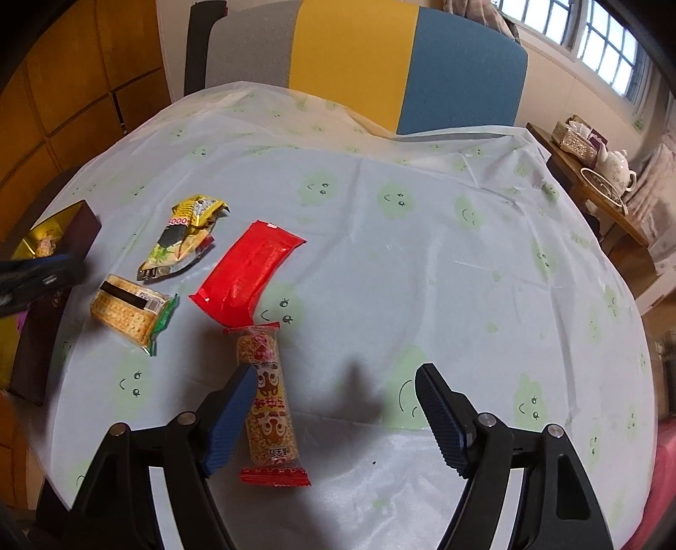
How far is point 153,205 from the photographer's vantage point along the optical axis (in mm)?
269

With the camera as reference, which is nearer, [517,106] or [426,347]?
[426,347]

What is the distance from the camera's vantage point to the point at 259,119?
0.526m

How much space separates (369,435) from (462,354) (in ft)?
0.332

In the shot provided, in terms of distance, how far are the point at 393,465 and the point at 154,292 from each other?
23.5cm

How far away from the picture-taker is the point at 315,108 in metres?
0.663

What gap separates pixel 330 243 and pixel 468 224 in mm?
174

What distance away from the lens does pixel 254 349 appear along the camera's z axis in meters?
0.164

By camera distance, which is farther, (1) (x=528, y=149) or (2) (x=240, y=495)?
(1) (x=528, y=149)

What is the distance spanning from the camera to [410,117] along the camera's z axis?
25.27 inches

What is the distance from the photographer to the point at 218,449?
2.62 inches

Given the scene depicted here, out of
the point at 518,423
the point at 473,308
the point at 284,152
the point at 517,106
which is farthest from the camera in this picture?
the point at 517,106

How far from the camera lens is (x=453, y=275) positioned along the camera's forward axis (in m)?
0.237

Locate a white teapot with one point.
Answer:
(614, 169)

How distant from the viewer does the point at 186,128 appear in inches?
16.30

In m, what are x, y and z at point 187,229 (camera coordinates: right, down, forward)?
(-0.137, -0.060, 0.208)

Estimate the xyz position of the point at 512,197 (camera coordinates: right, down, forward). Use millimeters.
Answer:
(359, -198, 412)

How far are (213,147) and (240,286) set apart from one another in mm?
312
